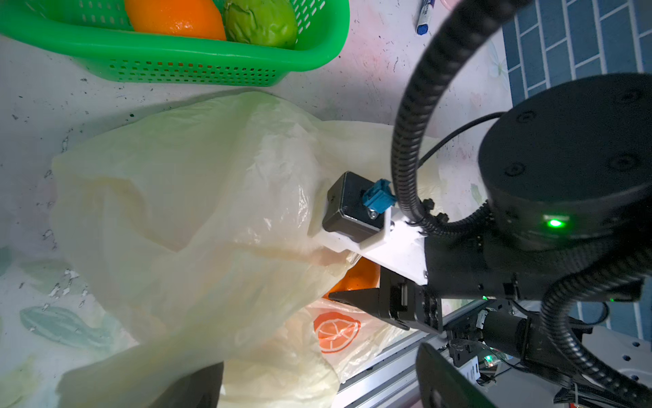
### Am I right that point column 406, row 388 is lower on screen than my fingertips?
Yes

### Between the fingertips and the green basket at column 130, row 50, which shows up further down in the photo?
The fingertips

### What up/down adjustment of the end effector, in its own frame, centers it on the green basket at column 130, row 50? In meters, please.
0.11 meters up

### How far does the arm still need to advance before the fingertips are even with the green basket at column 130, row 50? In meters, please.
About 0.11 meters

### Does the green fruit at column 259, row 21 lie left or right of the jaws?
Left

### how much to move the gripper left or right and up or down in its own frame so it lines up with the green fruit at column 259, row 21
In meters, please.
0.05 meters left / 0.15 meters up

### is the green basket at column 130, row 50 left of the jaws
Yes

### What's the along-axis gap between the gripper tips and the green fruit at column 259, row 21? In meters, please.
About 0.20 meters

